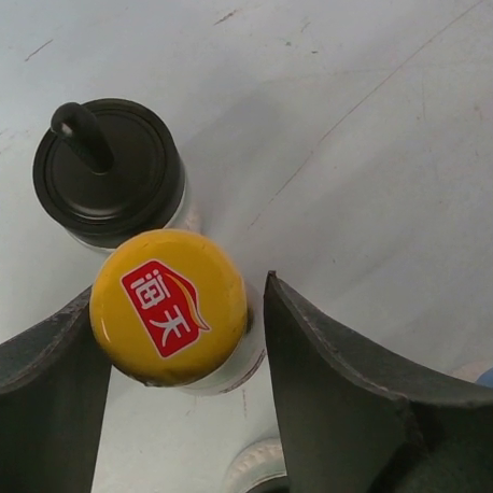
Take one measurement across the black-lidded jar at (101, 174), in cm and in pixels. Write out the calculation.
Physical size ≈ 6.2 cm
Edge pixels: (36, 188), (179, 158)
Size in pixels = √((179 - 36)² + (188 - 158)²) = 146 px
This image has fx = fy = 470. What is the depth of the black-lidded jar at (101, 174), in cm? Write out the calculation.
Distance = focal length · physical size / size in pixels = 470 · 6.2 / 146 = 20.0 cm
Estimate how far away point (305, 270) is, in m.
0.281
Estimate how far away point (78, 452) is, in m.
0.094
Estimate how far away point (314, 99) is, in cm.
30.8
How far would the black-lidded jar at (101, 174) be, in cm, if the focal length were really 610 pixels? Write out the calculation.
Distance = focal length · physical size / size in pixels = 610 · 6.2 / 146 = 25.9 cm
